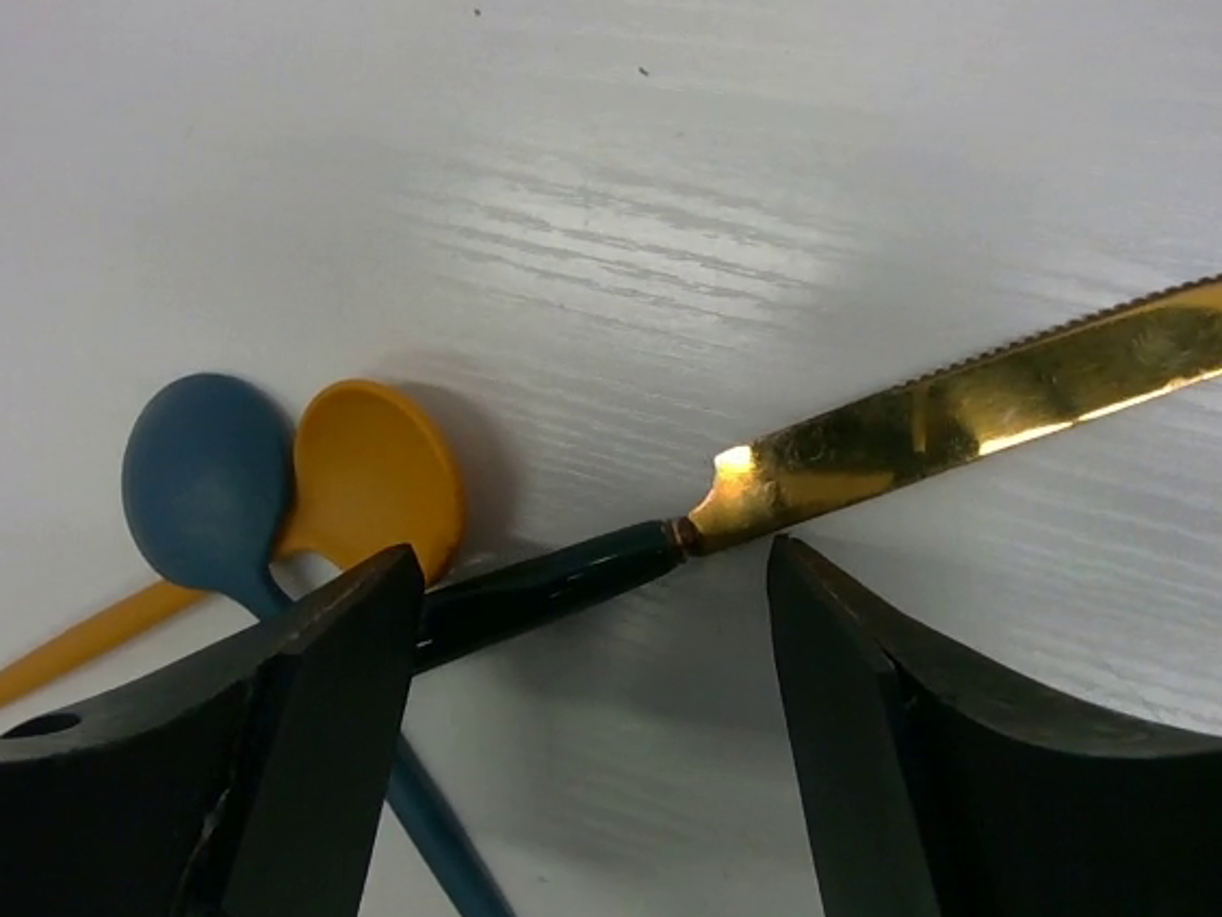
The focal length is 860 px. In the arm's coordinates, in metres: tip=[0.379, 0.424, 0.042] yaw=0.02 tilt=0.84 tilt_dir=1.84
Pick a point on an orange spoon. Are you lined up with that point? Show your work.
Orange spoon: pixel (371, 458)
Going straight down, the gripper lands at: (599, 559)
Offset right in the image: about -0.044 m
Offset up in the image: about 0.018 m
Image right, in the arm's axes = (cos(yaw), sin(yaw)) = (cos(0.02), sin(0.02)) = (1.000, 0.020)
Image up, in the arm's axes = (-sin(yaw), cos(yaw)) = (-0.020, 1.000)
Move = offset right * image right + offset up * image up = -0.044 * (1.000, 0.020) + 0.018 * (-0.020, 1.000) = (-0.044, 0.017) m
New position = tip + move = (0.379, 0.424) + (-0.044, 0.017) = (0.335, 0.441) m
Distance to move = sqrt((-0.044)^2 + 0.017^2) = 0.047 m
Lined up (within 0.02 m)? 0.047 >= 0.02, so no
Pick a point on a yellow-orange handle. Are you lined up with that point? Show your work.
Yellow-orange handle: pixel (135, 614)
Going straight down, the gripper lands at: (599, 559)
Offset right in the image: about -0.105 m
Offset up in the image: about -0.017 m
Image right, in the arm's axes = (cos(yaw), sin(yaw)) = (cos(0.02), sin(0.02)) = (1.000, 0.020)
Image up, in the arm's axes = (-sin(yaw), cos(yaw)) = (-0.020, 1.000)
Move = offset right * image right + offset up * image up = -0.105 * (1.000, 0.020) + (-0.017) * (-0.020, 1.000) = (-0.105, -0.019) m
New position = tip + move = (0.379, 0.424) + (-0.105, -0.019) = (0.274, 0.405) m
Distance to move = sqrt((-0.105)^2 + (-0.019)^2) = 0.107 m
Lined up (within 0.02 m)? 0.107 >= 0.02, so no
